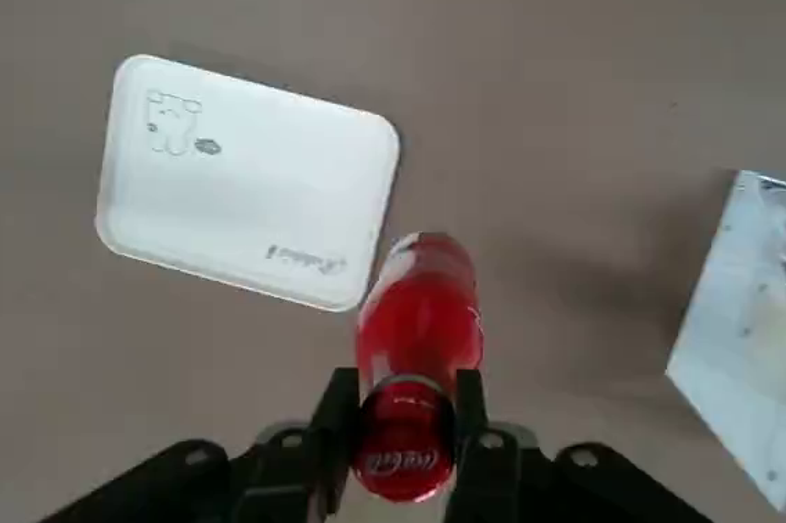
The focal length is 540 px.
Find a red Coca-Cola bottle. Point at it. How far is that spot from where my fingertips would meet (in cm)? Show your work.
Where the fingertips would meet: at (408, 396), depth ≈ 15.6 cm
Red Coca-Cola bottle: at (421, 335), depth ≈ 17.8 cm
Ahead = object depth − fingertip depth = 17.8 − 15.6 = 2.2 cm
Right of the fingertips ≈ 0.3 cm
Down from the fingertips ≈ -1.3 cm
Total distance = √(ahead² + right² + down²) = √(2.2² + 0.3² + (-1.3)²) = 2.6 cm
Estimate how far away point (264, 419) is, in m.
0.637
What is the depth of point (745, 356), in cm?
47.2
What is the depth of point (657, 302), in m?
0.587
